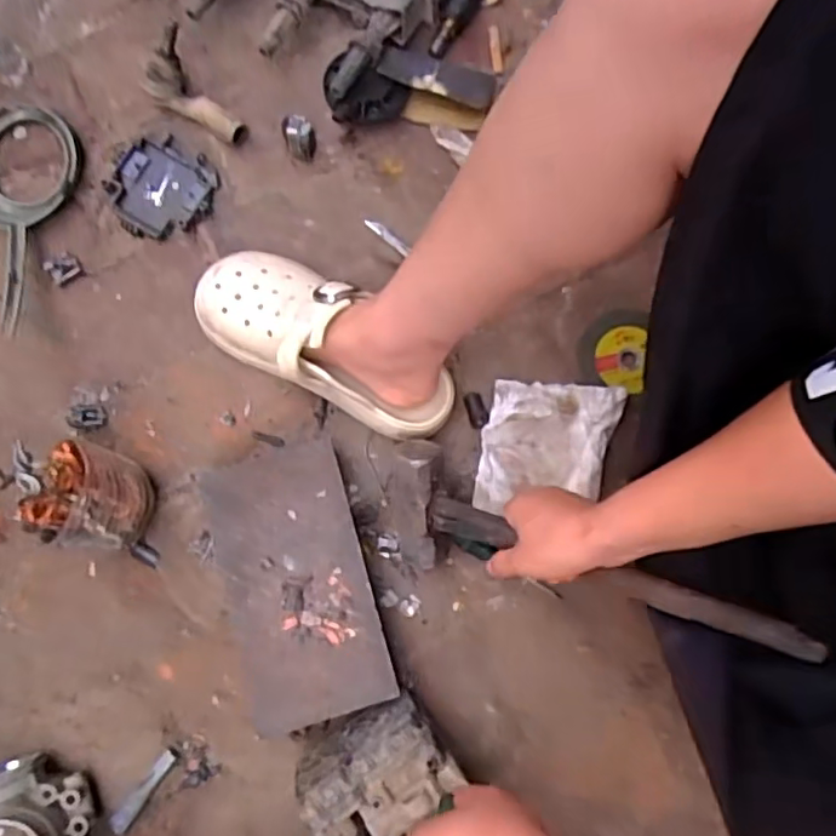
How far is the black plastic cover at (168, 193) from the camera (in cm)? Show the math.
Edges: (102, 184), (220, 184)
True size parallel to the image plane ≈ 11.4 cm
Size in the image = 220 − 102 = 118 px
Focal length ≈ 710 px
Depth = focal length × true size ÷ size in the image = 710 × 11.4 ÷ 118 = 68.6 cm
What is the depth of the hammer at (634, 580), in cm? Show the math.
Edges: (429, 509), (825, 657)
True size parallel to the image plane ≈ 31.9 cm
Size in the image = √((825 − 429)² + (657 − 509)²) = 423 px
Depth = focal length × true size ÷ size in the image = 710 × 31.9 ÷ 423 = 53.5 cm
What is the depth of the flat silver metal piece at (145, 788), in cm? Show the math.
Edges: (178, 752), (111, 832)
True size parallel to the image plane ≈ 9.0 cm
Size in the image = √((178 − 111)² + (832 − 752)²) = 104 px
Depth = focal length × true size ÷ size in the image = 710 × 9.0 ÷ 104 = 61.4 cm
